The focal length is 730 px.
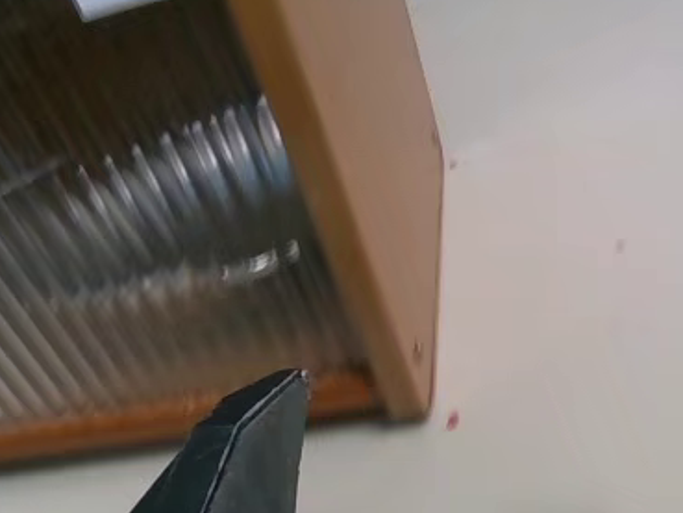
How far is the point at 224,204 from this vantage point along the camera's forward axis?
173 mm

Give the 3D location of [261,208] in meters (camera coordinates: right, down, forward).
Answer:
(-0.018, -0.011, 0.172)

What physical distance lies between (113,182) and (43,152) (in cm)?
1.6

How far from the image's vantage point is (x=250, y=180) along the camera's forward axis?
171mm

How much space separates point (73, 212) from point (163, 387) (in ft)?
0.196

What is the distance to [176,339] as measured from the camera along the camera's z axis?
20.0 centimetres

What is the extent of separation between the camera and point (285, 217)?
17.3 cm

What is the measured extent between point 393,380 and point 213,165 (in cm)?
7.1

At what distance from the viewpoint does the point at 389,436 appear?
0.195m

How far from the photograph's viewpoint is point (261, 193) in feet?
0.562

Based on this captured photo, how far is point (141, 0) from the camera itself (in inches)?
5.73

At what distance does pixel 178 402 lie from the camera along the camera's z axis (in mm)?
213

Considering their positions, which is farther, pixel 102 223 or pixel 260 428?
pixel 102 223

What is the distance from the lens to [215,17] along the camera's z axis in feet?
0.491

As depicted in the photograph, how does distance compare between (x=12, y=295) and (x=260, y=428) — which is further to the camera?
(x=12, y=295)

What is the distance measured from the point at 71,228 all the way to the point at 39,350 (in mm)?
48

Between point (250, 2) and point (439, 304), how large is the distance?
0.406ft

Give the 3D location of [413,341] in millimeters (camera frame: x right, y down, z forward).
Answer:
(20, 23, 200)

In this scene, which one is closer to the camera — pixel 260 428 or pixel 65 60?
pixel 260 428

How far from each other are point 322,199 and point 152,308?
0.060 m

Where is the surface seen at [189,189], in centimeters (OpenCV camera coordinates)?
(-3.4, -1.5, 17.2)
